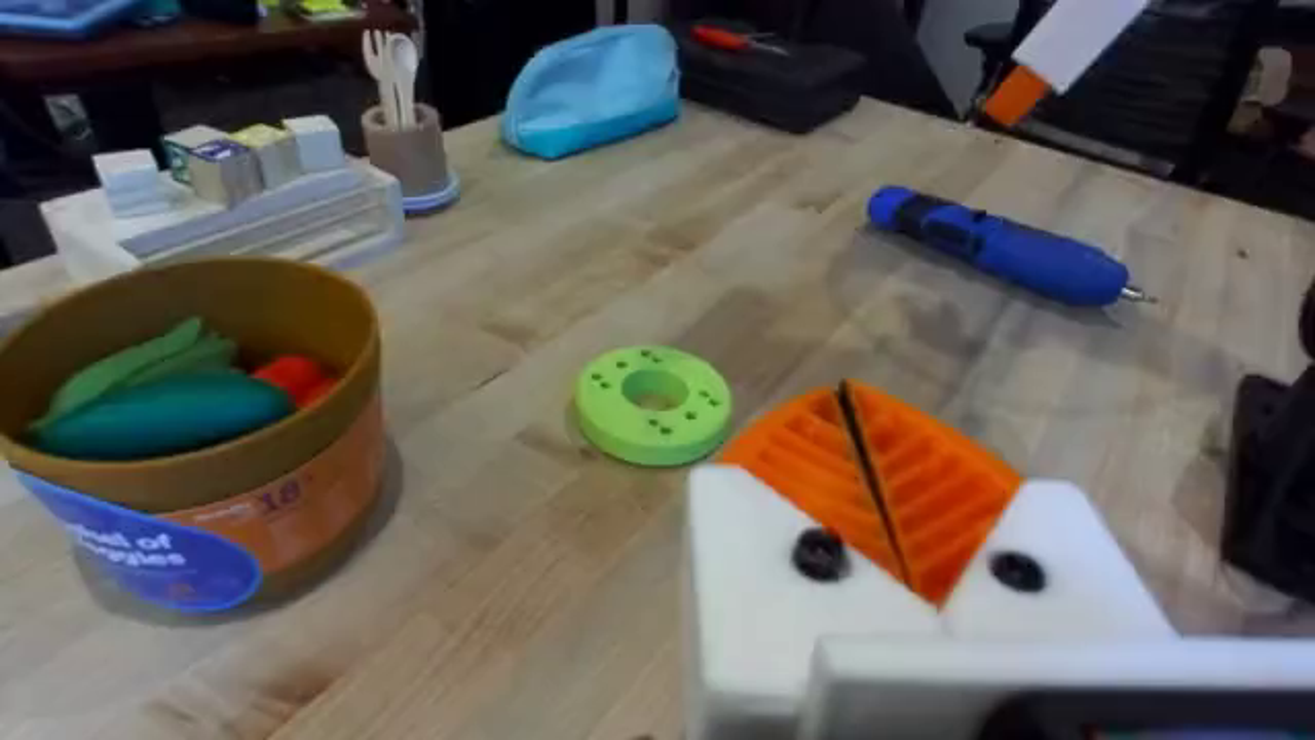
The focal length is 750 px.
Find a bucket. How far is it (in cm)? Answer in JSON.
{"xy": [253, 504], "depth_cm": 27.0}
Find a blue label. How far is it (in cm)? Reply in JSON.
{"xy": [171, 564], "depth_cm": 27.4}
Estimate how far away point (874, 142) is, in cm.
83.6
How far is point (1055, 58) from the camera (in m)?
0.38
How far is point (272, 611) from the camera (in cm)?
31.3
